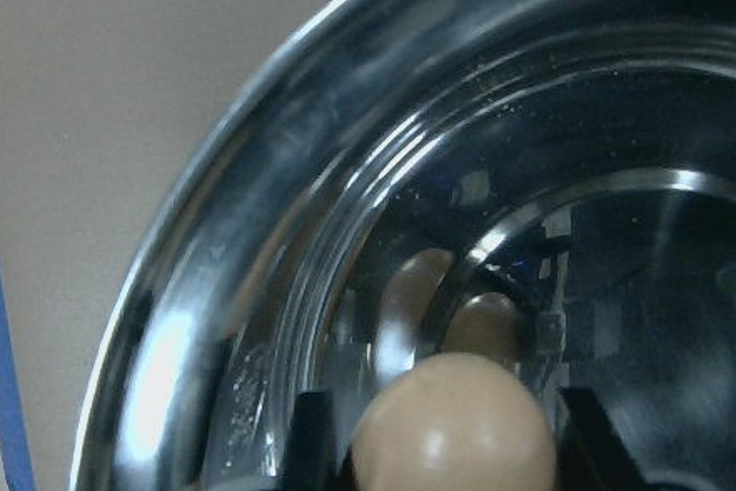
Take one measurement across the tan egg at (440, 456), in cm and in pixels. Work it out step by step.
True size ≈ 3.8 cm
Edges: (351, 456), (554, 456)
Apparent size = 554 − 351 = 203 px
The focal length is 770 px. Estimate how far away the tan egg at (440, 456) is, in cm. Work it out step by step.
Depth = focal length × true size ÷ apparent size = 770 × 3.8 ÷ 203 = 14.4 cm
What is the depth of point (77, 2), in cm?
26.8
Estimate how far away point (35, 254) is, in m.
0.267
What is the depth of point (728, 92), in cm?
18.4
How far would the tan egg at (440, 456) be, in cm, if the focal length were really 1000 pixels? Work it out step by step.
Depth = focal length × true size ÷ apparent size = 1000 × 3.8 ÷ 203 = 18.7 cm
